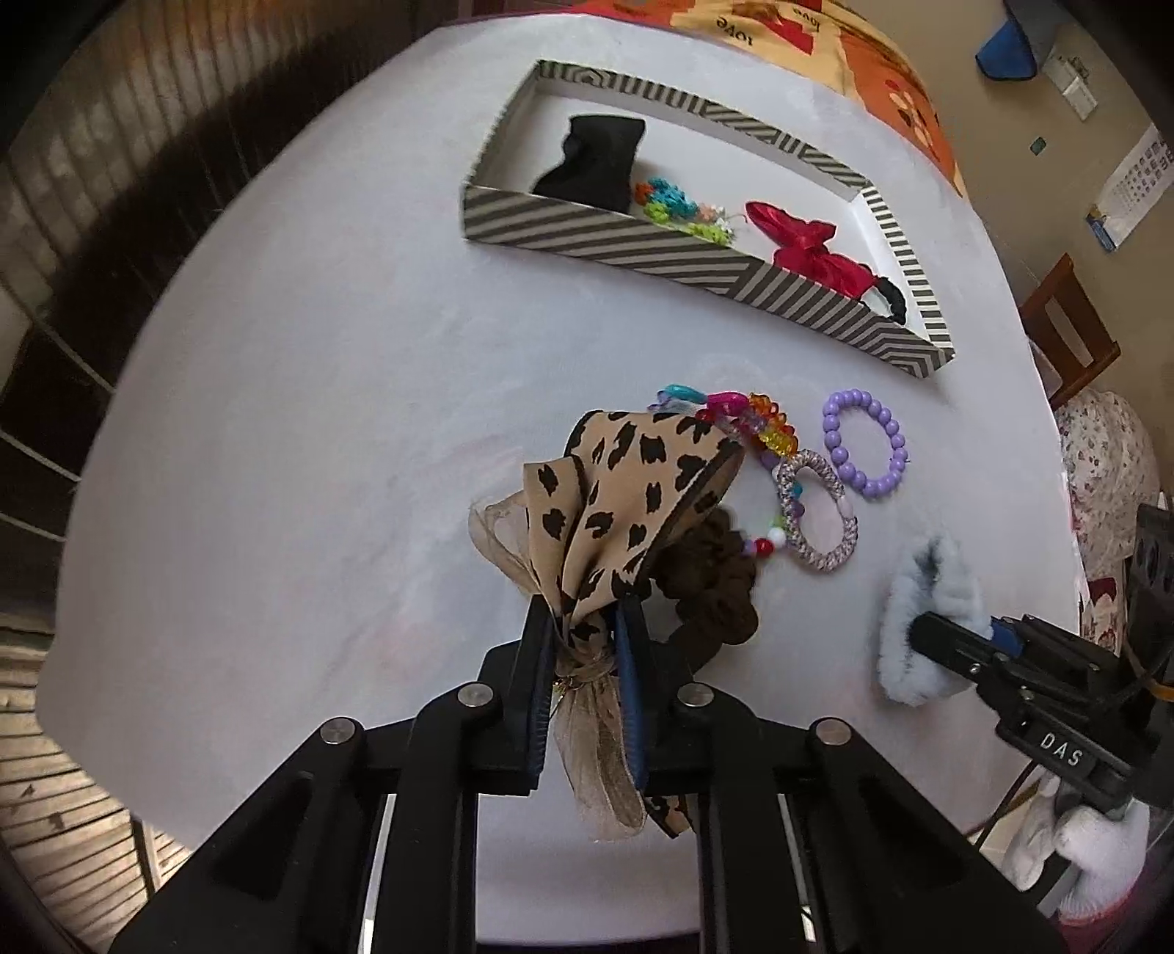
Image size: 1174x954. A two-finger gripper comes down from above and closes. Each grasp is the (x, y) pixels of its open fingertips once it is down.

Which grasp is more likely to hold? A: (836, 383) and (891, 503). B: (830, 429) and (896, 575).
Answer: A

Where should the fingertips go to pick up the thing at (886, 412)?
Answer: [[831, 376], [894, 509]]

